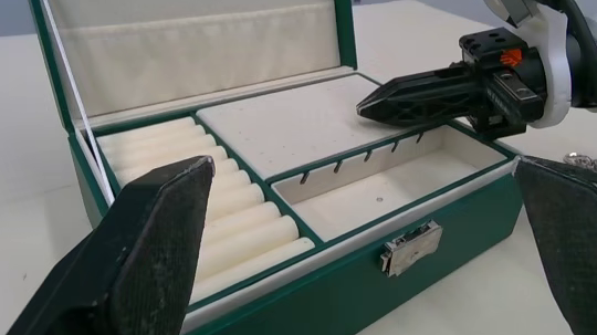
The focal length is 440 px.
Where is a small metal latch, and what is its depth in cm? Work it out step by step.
Pixel: (414, 244)
Edge pixels: (383, 265), (440, 227)
Apparent size = sqrt((440 - 383)**2 + (265 - 227)**2) = 69 px
Physical size ~ 3.3 cm
Depth = focal length * physical size / apparent size = 440 * 3.3 / 69 = 21.0 cm
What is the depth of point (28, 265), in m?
0.25
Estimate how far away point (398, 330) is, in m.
0.23
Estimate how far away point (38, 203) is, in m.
0.30
